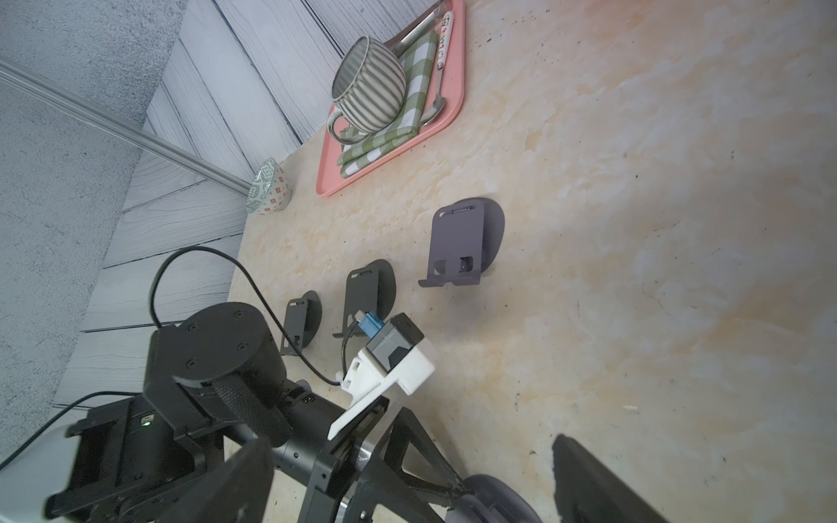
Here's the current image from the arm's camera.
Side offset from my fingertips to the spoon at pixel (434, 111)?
right: 2.4 centimetres
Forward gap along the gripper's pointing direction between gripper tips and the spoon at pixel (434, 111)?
35.2 centimetres
